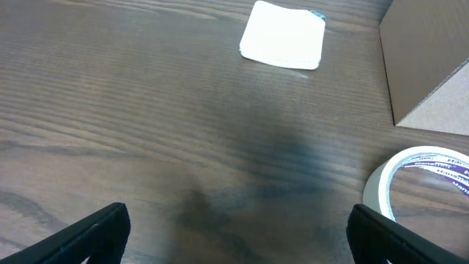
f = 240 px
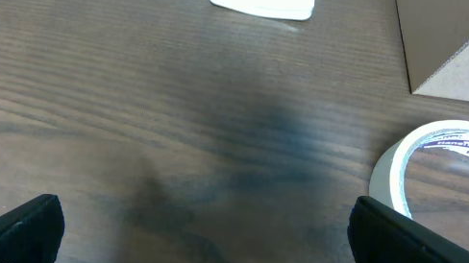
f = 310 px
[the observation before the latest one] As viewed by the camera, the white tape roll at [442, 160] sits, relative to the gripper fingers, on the right.
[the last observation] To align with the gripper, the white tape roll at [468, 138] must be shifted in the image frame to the left.
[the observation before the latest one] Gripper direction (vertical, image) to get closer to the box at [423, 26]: up.
